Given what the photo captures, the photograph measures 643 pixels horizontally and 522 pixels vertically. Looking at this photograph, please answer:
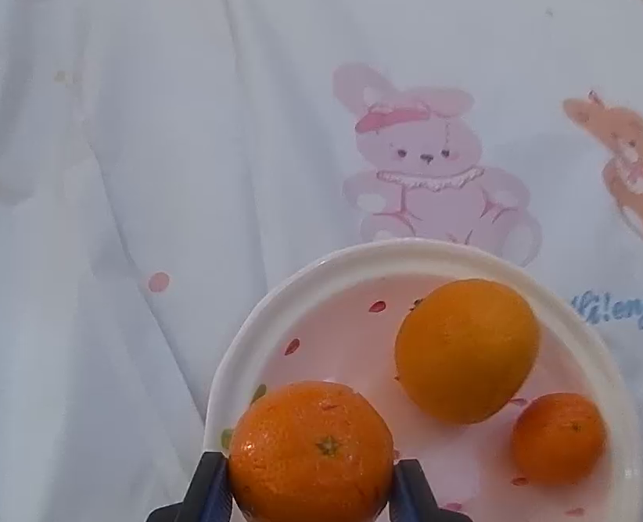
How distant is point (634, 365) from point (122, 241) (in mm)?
276

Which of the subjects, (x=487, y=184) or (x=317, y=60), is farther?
(x=317, y=60)

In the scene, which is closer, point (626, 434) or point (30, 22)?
point (626, 434)

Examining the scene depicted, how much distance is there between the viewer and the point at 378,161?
10.83 inches

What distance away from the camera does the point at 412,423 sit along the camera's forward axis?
0.201m

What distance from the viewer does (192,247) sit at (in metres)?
0.226

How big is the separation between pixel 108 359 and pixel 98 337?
0.011m

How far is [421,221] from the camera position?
0.257 meters

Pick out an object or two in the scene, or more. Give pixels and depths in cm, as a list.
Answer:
- plate (616, 395): 19.6 cm
- mandarin (310, 466): 9.7 cm

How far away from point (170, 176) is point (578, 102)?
29.7 centimetres

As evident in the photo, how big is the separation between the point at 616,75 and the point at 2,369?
49.5cm

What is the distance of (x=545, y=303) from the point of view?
0.221 metres

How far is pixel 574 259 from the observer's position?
251mm

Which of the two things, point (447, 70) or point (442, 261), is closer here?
point (442, 261)

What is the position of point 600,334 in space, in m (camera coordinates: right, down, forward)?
(0.151, 0.034, 0.228)

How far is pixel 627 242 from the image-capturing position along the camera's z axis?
10.22 inches

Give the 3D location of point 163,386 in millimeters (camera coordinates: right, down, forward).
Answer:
(-65, 50, 186)

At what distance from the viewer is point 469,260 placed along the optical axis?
228mm
